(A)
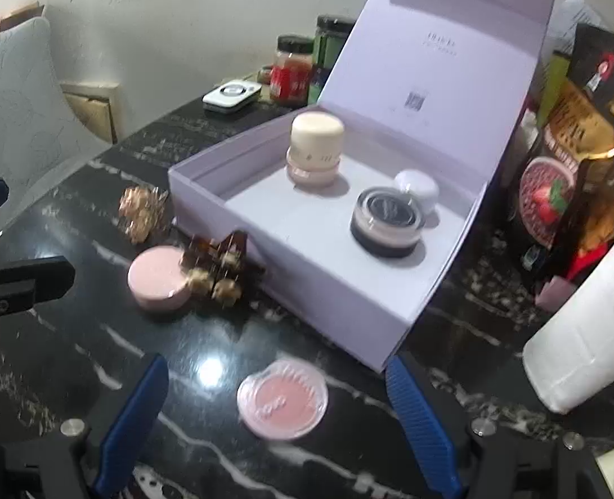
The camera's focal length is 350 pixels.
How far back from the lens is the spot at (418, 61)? 343mm
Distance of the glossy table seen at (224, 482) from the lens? 164mm
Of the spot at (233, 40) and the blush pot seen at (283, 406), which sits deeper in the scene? the spot at (233, 40)
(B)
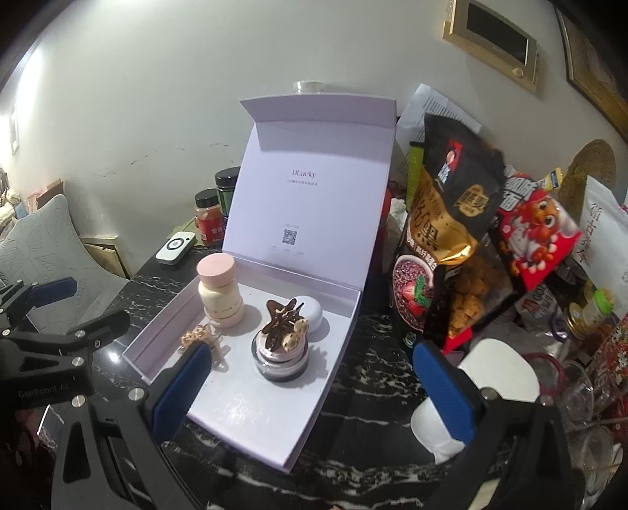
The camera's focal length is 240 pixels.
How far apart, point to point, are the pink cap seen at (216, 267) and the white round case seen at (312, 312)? 133mm
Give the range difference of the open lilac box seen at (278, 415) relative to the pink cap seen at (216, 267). -55mm
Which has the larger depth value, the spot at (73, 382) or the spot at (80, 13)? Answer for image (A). the spot at (80, 13)
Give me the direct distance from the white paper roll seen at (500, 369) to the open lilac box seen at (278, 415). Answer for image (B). 220mm
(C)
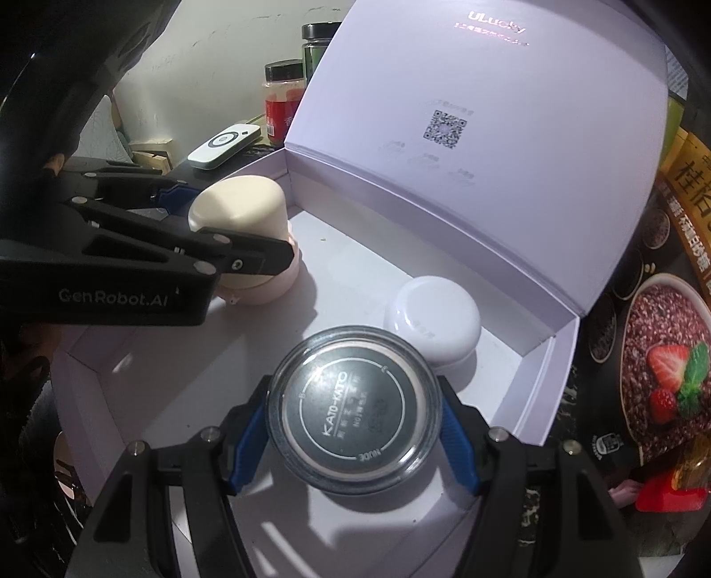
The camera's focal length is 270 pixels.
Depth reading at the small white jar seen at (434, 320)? 122mm
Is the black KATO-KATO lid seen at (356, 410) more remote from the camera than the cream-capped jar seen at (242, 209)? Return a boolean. false
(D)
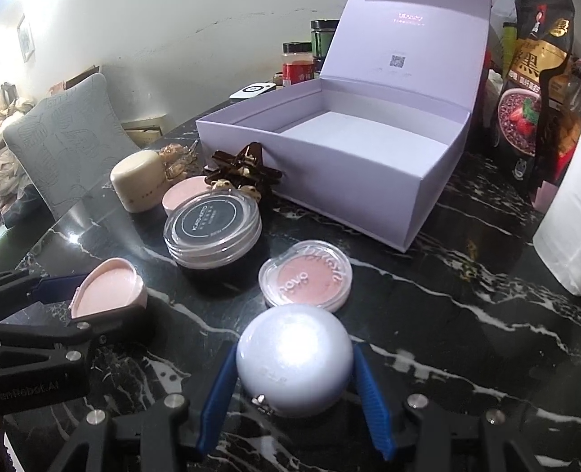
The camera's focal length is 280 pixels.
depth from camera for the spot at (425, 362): 124mm
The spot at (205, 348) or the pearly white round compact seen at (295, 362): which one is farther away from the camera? the spot at (205, 348)
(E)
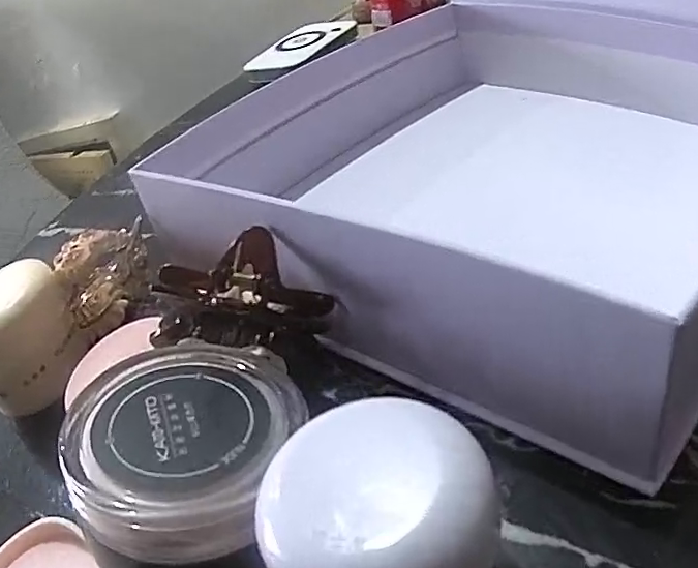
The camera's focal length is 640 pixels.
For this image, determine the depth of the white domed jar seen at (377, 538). 105mm
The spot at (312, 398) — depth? 205mm
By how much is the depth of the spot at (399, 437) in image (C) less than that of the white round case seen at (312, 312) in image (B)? 212mm
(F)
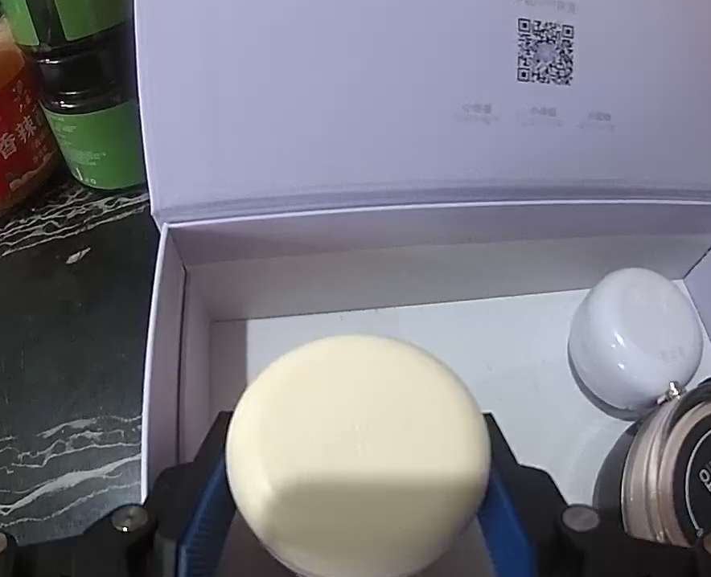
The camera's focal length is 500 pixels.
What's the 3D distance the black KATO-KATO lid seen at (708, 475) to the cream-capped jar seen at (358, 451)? 108mm
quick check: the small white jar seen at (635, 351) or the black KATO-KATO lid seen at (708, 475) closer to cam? the black KATO-KATO lid
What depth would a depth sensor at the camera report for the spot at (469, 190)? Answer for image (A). 343mm
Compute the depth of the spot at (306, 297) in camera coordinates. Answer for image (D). 150mm
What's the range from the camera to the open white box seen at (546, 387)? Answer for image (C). 96mm
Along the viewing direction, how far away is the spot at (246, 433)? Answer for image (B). 209mm
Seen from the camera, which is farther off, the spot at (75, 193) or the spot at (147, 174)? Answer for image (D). the spot at (75, 193)
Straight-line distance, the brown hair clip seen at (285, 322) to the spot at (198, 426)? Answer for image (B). 163mm
